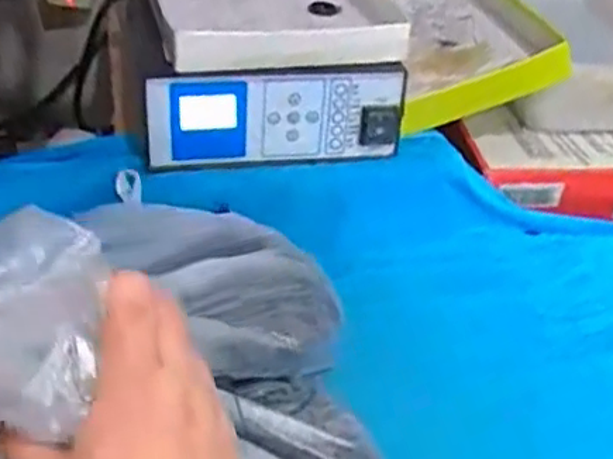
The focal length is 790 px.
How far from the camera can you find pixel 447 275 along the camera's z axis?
60.7cm

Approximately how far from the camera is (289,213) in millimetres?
670

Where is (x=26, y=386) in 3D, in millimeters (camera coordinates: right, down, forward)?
(-105, 59, 296)

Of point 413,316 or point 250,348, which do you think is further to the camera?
point 413,316

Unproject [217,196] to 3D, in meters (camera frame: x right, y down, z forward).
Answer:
(-0.075, -0.028, 0.668)

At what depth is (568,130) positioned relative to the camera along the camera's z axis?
829 millimetres

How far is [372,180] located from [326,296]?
0.244m

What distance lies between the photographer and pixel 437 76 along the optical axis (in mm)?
784

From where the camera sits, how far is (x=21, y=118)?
1050 millimetres

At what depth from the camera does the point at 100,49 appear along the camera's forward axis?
0.973 meters

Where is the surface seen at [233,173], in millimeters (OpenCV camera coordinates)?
(-62, -47, 666)

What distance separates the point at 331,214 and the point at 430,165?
0.309 feet

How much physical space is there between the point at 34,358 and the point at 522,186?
55.3 centimetres

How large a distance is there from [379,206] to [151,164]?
191 millimetres

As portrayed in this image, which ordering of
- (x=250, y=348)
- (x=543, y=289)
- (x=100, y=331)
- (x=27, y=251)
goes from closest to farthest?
1. (x=27, y=251)
2. (x=100, y=331)
3. (x=250, y=348)
4. (x=543, y=289)

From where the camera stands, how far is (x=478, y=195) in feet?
2.146

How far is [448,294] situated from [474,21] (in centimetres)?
37.8

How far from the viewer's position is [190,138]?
0.642 metres

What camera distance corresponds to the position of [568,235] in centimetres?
67.0

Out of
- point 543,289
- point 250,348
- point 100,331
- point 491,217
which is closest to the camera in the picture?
point 100,331

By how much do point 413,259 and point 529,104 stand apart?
0.900 ft

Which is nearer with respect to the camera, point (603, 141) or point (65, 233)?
point (65, 233)

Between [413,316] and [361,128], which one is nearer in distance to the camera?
[413,316]
